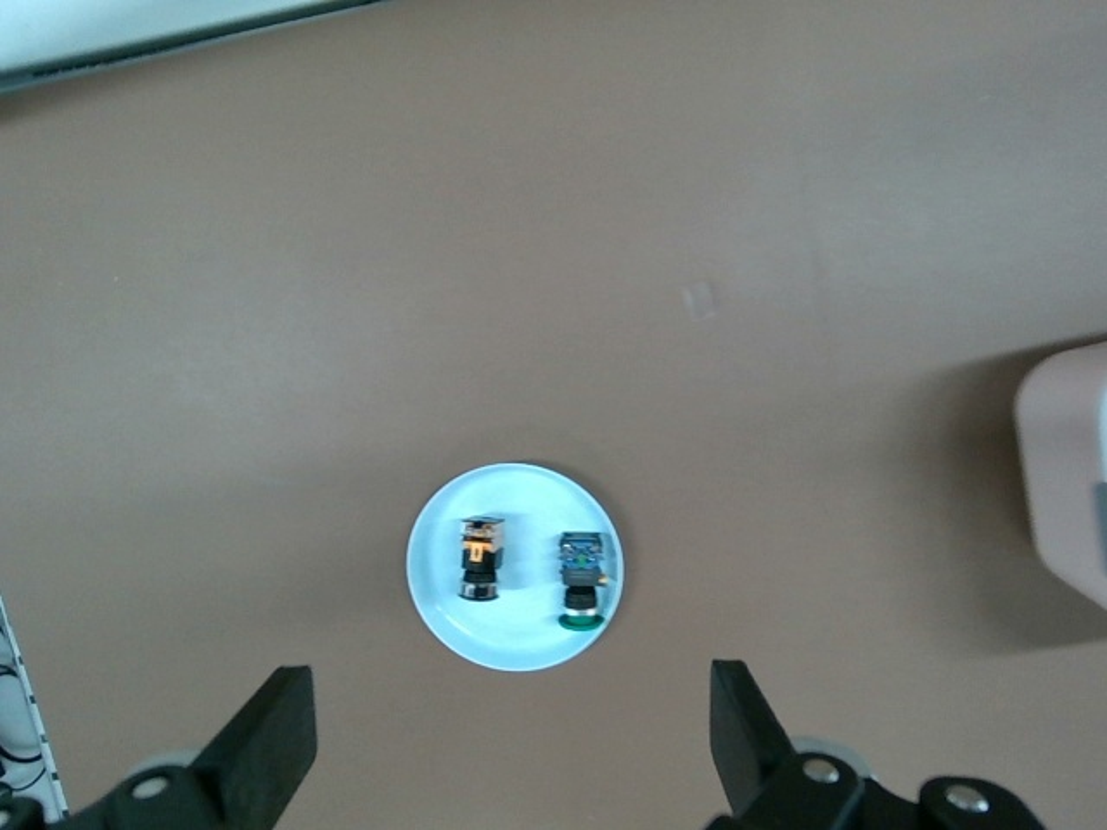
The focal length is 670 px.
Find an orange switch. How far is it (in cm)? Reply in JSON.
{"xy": [483, 557], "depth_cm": 55.5}
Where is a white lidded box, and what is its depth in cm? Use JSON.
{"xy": [1066, 488], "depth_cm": 46.4}
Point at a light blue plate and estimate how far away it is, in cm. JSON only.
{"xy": [519, 644], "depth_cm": 59.3}
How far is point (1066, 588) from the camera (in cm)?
55.8
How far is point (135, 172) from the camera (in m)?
0.57
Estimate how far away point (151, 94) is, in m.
0.56
